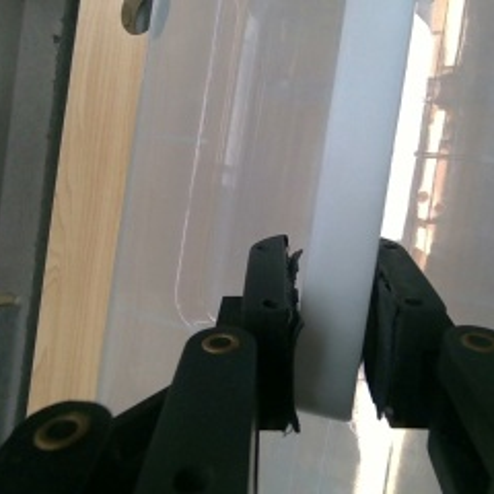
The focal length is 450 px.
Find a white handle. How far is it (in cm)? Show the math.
Pixel: (355, 196)
Edge pixels: (316, 201), (381, 211)
Size in the image = √((381 - 316)² + (211 - 201)²) = 66 px
Actual size ≈ 1.3 cm
Distance = focal length · actual size / size in the image = 450 · 1.3 / 66 = 8.9 cm
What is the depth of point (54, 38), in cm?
137.5
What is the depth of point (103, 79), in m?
0.426
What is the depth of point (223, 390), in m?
0.064
